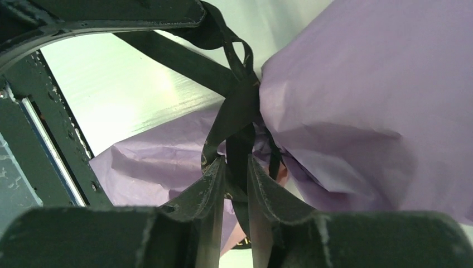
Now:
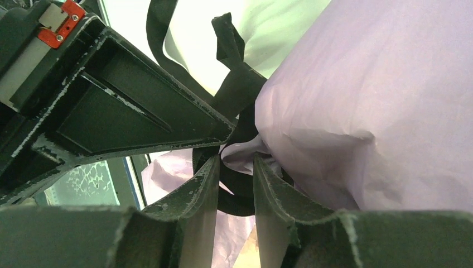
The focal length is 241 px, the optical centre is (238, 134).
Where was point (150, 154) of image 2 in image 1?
[89, 140]
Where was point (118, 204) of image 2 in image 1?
[40, 202]
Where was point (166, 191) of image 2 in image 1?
[136, 179]
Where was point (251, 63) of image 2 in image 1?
hidden
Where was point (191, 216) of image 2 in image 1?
on the gripper
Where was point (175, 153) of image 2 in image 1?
[144, 138]
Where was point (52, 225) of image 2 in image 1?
on the gripper
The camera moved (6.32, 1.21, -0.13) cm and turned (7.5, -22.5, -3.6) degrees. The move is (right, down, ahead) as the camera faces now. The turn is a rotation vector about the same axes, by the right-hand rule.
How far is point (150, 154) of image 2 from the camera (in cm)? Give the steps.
Match in image 1: (89, 140)
Lens distortion: small
Corrected for the turn = (89, 140) rotated by (-7.5, 22.5, 3.6) degrees = (197, 164)
Disparity in x = 197 - 150 = 47 px
Pixels from centre = 197 - 238 = -41 px
Depth = (focal length · move right - pixels from centre · move ahead) / disparity = (241 · 6.32 - (-41) · (-0.13)) / 47 = (1523.12 - 5.33) / 47 = 1517.79 / 47 = 32.3 cm
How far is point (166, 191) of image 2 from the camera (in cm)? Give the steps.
Match in image 1: (136, 179)
Lens distortion: small
Corrected for the turn = (136, 179) rotated by (-7.5, 22.5, 3.6) degrees = (231, 204)
Disparity in x = 231 - 166 = 65 px
Pixels from centre = 231 - 238 = -7 px
Depth = (focal length · move right - pixels from centre · move ahead) / disparity = (241 · 6.32 - (-7) · (-0.13)) / 65 = (1523.12 - 0.91) / 65 = 1522.21 / 65 = 23.4 cm
